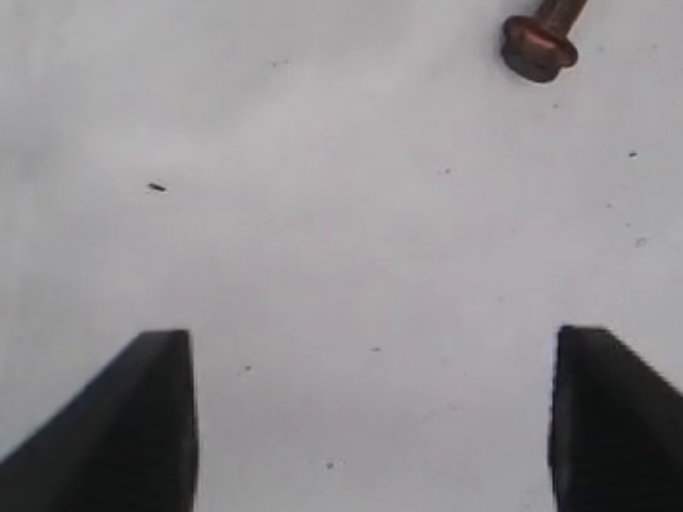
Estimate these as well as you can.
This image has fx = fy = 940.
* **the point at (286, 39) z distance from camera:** 20 centimeters.
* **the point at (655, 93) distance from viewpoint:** 27 centimeters.
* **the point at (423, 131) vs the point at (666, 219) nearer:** The point at (423, 131).
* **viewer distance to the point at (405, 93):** 22 centimeters.
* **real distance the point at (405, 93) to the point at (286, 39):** 3 centimeters.
